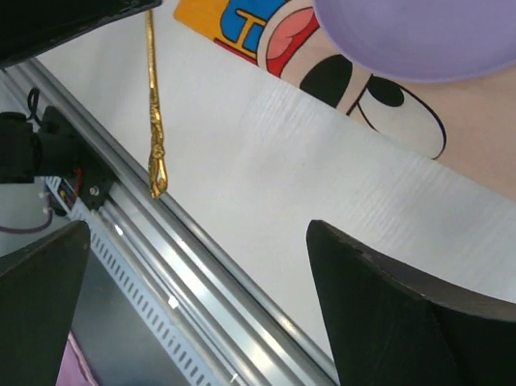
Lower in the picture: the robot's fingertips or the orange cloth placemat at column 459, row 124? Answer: The robot's fingertips.
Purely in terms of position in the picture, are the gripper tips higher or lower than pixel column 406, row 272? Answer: Higher.
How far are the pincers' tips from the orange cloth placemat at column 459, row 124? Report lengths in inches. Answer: Roughly 9.0 inches.
